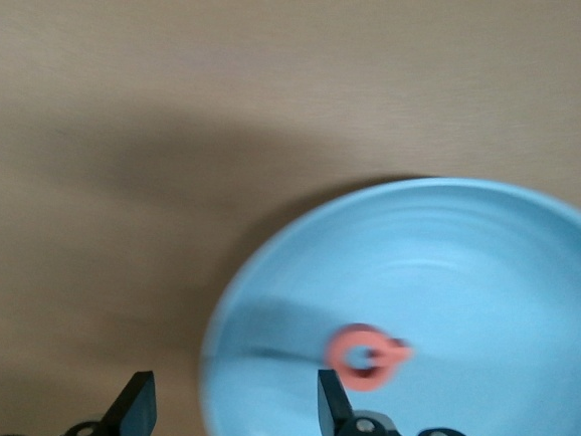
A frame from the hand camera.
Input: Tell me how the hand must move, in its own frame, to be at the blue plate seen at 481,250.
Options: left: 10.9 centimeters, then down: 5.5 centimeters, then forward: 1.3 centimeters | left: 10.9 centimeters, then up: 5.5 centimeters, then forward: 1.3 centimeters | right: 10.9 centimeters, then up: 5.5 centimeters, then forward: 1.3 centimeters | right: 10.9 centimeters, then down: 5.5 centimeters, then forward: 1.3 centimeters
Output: right: 10.9 centimeters, then up: 5.5 centimeters, then forward: 1.3 centimeters
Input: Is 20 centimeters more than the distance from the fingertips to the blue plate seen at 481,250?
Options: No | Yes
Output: Yes
